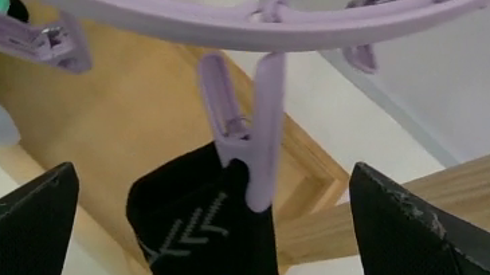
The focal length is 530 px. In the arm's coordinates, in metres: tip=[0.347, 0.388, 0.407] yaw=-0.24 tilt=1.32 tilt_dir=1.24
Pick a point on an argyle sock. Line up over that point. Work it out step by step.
Argyle sock: pixel (207, 244)
Going straight down, the gripper lands at: (157, 214)
Offset right in the picture ≈ 0.023 m
Offset up in the picture ≈ -0.009 m
Picture right, in the arm's axes = (cos(yaw), sin(yaw)) = (cos(-0.24), sin(-0.24)) = (0.971, -0.238)
Picture up, in the arm's axes = (-sin(yaw), cos(yaw)) = (0.238, 0.971)
Move = offset right · picture right + offset up · picture up = 0.023 · (0.971, -0.238) + (-0.009) · (0.238, 0.971) = (0.020, -0.014) m
Goal = tip + move = (0.347, 0.388) + (0.020, -0.014) = (0.367, 0.374) m
Length of the move = √(0.020² + (-0.014)²) = 0.024 m
Lined up to begin with (within 0.02 m)? 0.024 ≥ 0.02, so no
